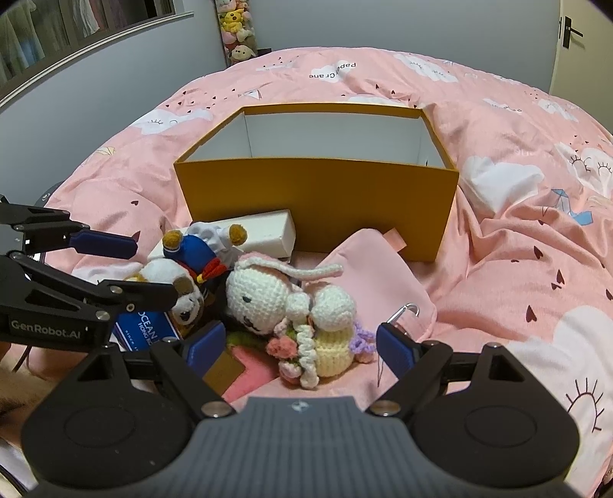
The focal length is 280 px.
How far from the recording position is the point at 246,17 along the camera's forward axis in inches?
62.83

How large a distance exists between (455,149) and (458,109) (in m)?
0.090

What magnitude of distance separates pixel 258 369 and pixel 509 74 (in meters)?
2.306

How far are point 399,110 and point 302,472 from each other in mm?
450

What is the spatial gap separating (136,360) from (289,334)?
13.1cm

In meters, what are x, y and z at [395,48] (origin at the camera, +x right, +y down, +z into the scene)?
(0.668, -1.485, 1.563)

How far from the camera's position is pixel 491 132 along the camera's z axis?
361 mm

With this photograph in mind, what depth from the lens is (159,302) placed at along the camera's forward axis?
0.147 metres

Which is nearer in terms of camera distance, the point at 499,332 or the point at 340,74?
the point at 499,332

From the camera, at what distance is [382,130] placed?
0.404 m

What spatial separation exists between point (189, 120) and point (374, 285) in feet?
1.869

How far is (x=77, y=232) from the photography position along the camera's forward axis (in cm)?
15.0

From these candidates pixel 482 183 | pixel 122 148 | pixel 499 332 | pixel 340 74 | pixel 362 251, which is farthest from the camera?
pixel 340 74

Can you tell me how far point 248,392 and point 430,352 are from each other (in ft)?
0.540

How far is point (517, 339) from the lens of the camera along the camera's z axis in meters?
0.158

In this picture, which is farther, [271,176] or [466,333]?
[271,176]

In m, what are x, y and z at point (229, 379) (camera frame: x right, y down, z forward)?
(-0.058, 0.097, 0.209)

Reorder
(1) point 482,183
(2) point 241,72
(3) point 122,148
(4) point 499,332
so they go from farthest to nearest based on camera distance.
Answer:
(2) point 241,72, (3) point 122,148, (1) point 482,183, (4) point 499,332

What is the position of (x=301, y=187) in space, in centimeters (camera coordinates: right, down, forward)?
(-0.1, -6.8, 27.2)

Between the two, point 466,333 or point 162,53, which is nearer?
point 466,333

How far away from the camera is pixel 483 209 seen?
1.081 feet

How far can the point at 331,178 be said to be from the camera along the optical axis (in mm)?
258

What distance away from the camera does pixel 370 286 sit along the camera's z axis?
0.254m
